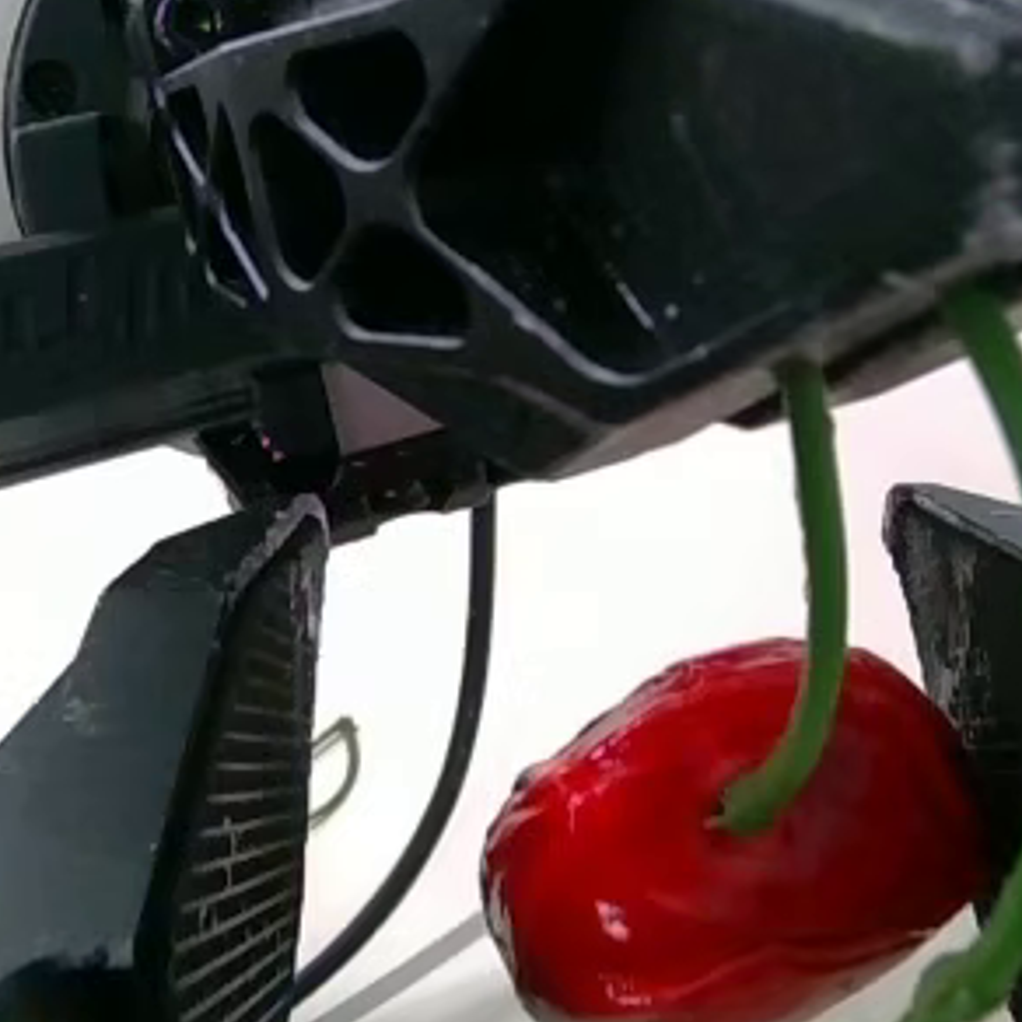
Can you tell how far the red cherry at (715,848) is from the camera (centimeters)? Around 7.6 cm.
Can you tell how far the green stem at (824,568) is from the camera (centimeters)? Around 7.5 cm.
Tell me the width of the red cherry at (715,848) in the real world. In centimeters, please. Somewhere near 2.0 cm.
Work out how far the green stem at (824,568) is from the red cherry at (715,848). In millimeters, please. My estimate is 17 mm.
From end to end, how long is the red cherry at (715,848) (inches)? close to 1.2 in
